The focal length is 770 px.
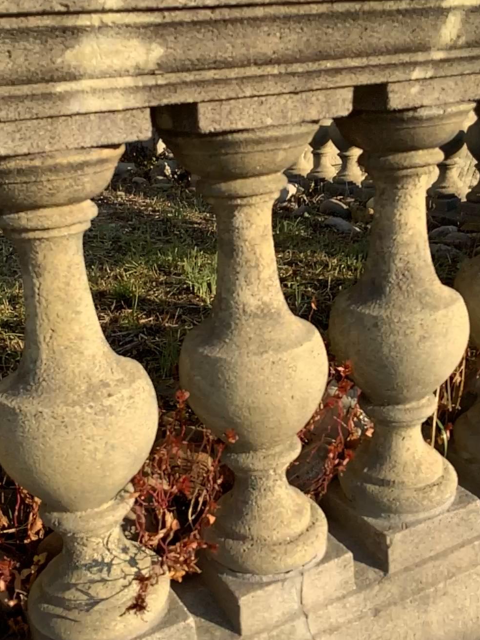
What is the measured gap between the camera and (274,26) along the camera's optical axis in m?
0.79

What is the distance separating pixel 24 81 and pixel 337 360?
0.71 metres

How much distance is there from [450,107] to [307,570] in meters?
0.67

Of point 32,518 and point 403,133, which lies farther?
point 32,518

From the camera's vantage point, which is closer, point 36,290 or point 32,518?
point 36,290

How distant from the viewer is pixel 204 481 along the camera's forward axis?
1.15 m

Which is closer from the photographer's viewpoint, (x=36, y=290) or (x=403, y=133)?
(x=36, y=290)

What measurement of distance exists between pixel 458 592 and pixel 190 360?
2.08 feet

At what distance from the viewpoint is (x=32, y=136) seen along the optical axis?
76 centimetres

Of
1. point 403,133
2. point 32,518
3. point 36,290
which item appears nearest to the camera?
point 36,290

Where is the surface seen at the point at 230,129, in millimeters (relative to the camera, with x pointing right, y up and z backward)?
(-11, 216, -878)

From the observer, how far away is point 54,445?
2.87 ft

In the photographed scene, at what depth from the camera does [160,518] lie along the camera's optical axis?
1.12m

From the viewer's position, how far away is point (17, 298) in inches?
37.5

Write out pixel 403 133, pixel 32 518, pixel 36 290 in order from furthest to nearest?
pixel 32 518 → pixel 403 133 → pixel 36 290

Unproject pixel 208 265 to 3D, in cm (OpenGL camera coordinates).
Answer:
(-9, 16, -219)

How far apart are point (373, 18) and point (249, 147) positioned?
0.19m

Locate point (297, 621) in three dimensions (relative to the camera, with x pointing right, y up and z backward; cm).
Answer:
(8, -43, -109)

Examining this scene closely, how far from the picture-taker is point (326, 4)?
0.80 meters

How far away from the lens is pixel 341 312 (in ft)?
3.80

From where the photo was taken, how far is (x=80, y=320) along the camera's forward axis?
2.94 feet

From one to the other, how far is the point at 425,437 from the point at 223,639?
20.0 inches

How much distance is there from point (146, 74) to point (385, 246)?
1.59 ft
